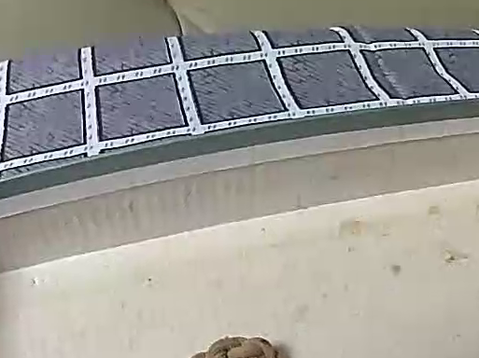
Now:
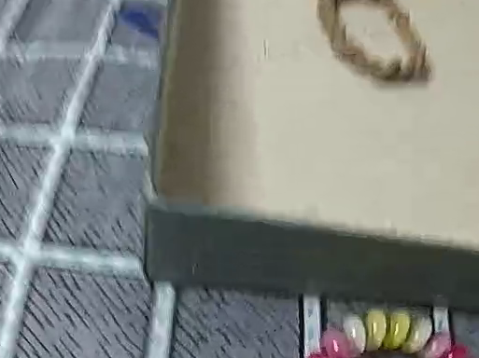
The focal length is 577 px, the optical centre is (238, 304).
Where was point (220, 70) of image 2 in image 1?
out of view
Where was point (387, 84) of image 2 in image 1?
out of view
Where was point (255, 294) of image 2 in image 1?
out of view
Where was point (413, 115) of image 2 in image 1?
out of view
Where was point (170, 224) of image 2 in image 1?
out of view
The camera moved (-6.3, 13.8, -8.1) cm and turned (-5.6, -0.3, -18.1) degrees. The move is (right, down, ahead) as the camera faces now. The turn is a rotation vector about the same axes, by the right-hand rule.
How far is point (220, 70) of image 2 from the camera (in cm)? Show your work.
Match in image 1: out of view, so can't triangulate
Depth: about 18.9 cm
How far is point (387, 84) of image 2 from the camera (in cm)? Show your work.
Match in image 1: out of view, so can't triangulate
Depth: about 20.1 cm
